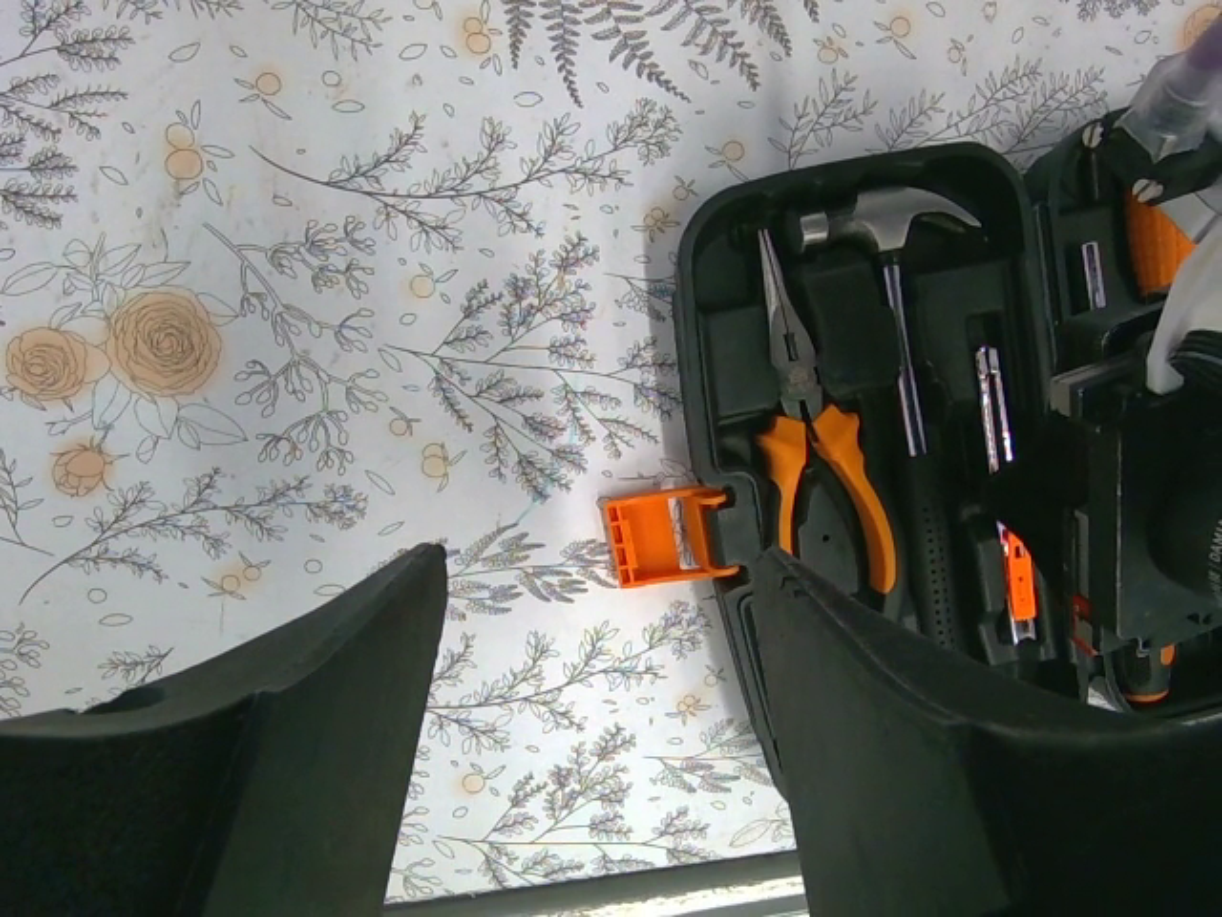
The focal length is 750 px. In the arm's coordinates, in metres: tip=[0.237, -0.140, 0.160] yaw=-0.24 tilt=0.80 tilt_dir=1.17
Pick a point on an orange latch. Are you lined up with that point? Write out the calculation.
Orange latch: pixel (652, 526)
Spot straight below the gripper: (544, 481)
Error right in the picture ≈ 0.042 m
Error up in the picture ≈ -0.017 m
Picture right, in the arm's axes = (cos(yaw), sin(yaw)) = (cos(-0.24), sin(-0.24)) = (0.971, -0.238)
Picture up, in the arm's axes = (-sin(yaw), cos(yaw)) = (0.238, 0.971)
Move = error right × picture right + error up × picture up = 0.042 × (0.971, -0.238) + (-0.017) × (0.238, 0.971) = (0.037, -0.027) m
New position = tip + move = (0.237, -0.140) + (0.037, -0.027) = (0.274, -0.167) m
Distance to move = √(0.037² + (-0.027)²) = 0.046 m
Lined up (within 0.02 m)? 0.046 ≥ 0.02, so no
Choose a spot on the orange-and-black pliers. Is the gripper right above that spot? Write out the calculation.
Orange-and-black pliers: pixel (808, 428)
Spot straight below the gripper: (544, 481)
Error right in the picture ≈ 0.102 m
Error up in the picture ≈ 0.022 m
Picture right, in the arm's axes = (cos(yaw), sin(yaw)) = (cos(-0.24), sin(-0.24)) = (0.971, -0.238)
Picture up, in the arm's axes = (-sin(yaw), cos(yaw)) = (0.238, 0.971)
Move = error right × picture right + error up × picture up = 0.102 × (0.971, -0.238) + 0.022 × (0.238, 0.971) = (0.104, -0.003) m
New position = tip + move = (0.237, -0.140) + (0.104, -0.003) = (0.341, -0.143) m
Distance to move = √(0.104² + (-0.003)²) = 0.104 m
Lined up (within 0.02 m)? 0.104 ≥ 0.02, so no
